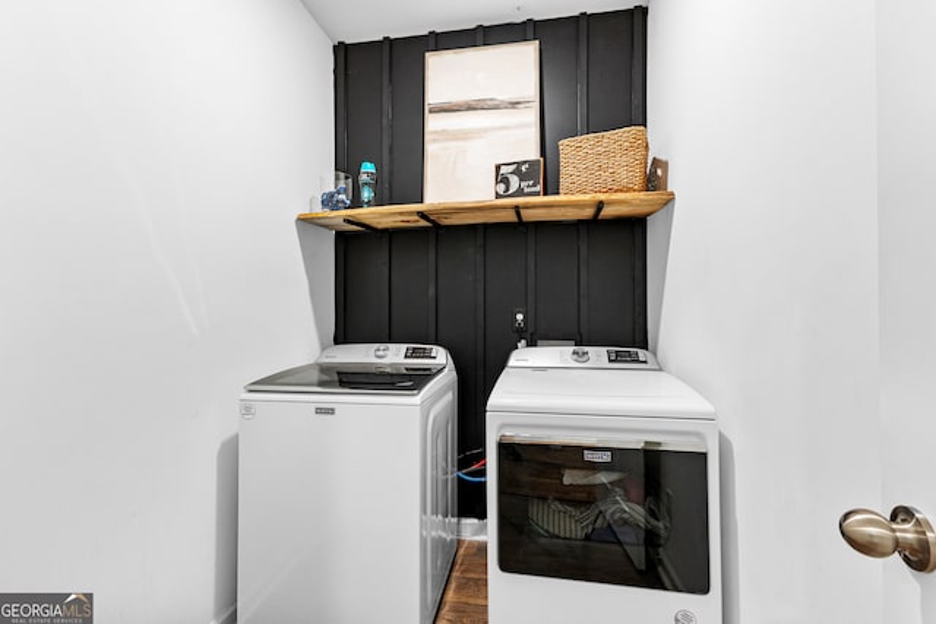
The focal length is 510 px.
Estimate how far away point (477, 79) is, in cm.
258.9
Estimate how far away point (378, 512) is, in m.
1.803
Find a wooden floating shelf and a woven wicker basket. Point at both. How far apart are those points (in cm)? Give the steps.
Wooden floating shelf: pixel (493, 211), depth ≈ 229.1 cm
Woven wicker basket: pixel (604, 162), depth ≈ 215.6 cm
Offset across the image ≈ 50.0 cm
Depth offset = 229.1 − 215.6 = 13.5 cm
Straight-line distance = √(offset across the image² + depth offset²) = √(50.0² + 13.5²) = 51.8 cm
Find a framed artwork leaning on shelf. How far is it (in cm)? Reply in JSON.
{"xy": [478, 117], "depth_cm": 258.0}
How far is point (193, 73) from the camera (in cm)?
180.0
